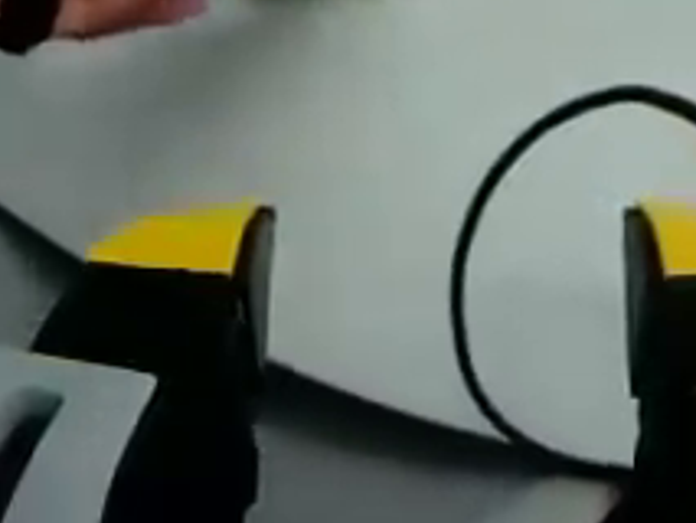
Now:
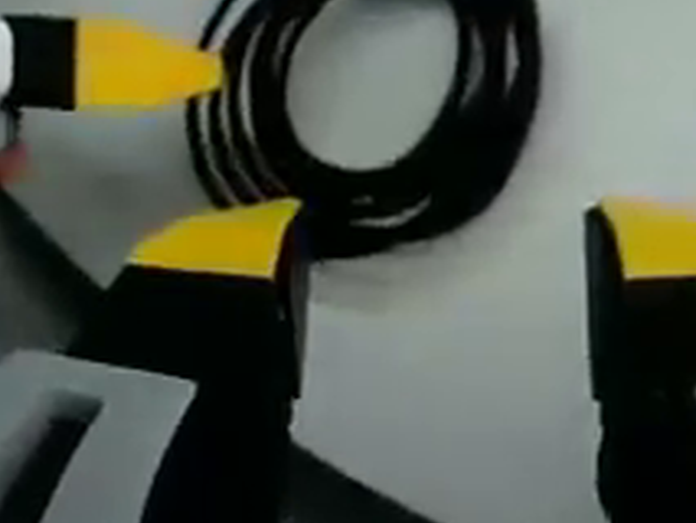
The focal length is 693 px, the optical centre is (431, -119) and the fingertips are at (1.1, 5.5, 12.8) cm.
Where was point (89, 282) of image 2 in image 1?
[75, 260]
